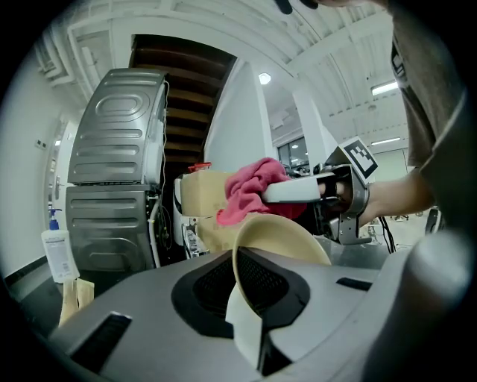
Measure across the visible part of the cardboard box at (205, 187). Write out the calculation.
Real size ≈ 16.4 cm
Opposite edges: (204, 216), (207, 170)
Size in pixels = √((207 - 204)² + (216 - 170)²) = 46 px
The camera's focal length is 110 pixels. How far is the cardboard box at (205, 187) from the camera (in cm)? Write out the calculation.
Distance = focal length · real size / size in pixels = 110 · 16.4 / 46 = 39.2 cm
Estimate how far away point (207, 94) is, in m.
1.279
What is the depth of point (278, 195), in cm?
13.7
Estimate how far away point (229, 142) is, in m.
1.344
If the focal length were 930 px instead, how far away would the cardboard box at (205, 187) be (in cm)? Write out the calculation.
Distance = focal length · real size / size in pixels = 930 · 16.4 / 46 = 331.6 cm
